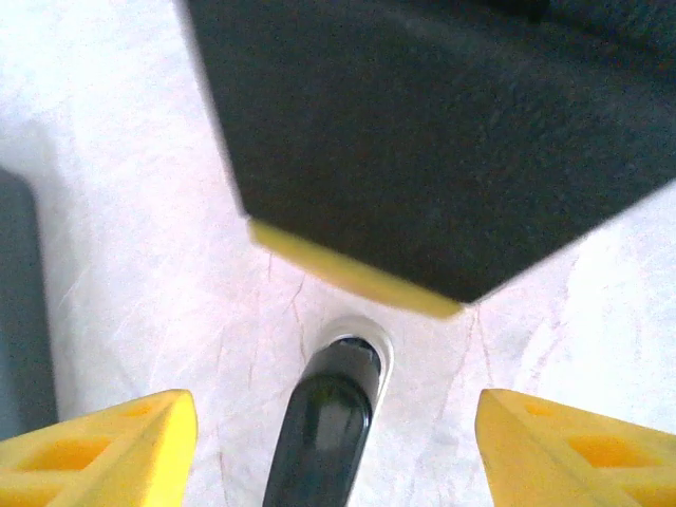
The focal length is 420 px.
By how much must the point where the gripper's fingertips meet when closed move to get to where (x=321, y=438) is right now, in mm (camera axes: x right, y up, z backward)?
(-4, -25, -42)

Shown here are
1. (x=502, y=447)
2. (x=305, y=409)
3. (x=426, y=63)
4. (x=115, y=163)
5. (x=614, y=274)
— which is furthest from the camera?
(x=115, y=163)

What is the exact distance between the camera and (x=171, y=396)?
0.276 feet

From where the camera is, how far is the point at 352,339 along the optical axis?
0.194m

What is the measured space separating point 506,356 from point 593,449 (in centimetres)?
12.3

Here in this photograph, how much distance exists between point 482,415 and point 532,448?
0.072 feet

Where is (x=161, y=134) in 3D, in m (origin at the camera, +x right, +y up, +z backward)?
(-0.088, 0.062, -0.213)

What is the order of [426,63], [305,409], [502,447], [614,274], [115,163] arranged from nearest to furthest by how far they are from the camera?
1. [426,63]
2. [502,447]
3. [305,409]
4. [614,274]
5. [115,163]

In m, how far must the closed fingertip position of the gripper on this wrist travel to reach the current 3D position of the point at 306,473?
0.058

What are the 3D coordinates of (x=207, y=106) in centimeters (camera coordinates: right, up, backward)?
(-6.4, 7.6, -21.2)

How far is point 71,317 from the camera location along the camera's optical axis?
214mm

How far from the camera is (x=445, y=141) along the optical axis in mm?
47

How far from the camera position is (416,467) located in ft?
0.622

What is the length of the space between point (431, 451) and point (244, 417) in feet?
0.293

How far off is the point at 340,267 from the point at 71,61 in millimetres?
238

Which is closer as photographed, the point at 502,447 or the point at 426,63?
the point at 426,63

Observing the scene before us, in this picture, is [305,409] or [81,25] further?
[81,25]

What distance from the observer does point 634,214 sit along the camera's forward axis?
185 millimetres

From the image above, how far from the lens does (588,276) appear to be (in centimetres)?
18.5

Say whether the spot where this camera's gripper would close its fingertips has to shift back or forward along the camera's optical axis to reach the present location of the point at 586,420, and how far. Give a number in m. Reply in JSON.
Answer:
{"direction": "back", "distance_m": 0.021}

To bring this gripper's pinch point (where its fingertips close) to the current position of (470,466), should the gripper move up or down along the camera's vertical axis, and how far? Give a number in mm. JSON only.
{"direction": "down", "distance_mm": 61}

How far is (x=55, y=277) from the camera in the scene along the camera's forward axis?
0.708ft

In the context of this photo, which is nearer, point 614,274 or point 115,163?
point 614,274

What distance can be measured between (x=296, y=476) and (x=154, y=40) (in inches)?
8.62

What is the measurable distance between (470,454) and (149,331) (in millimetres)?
165

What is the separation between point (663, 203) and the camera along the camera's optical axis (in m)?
0.184

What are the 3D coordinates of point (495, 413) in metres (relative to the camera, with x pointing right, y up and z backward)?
(0.033, -0.032, -0.082)
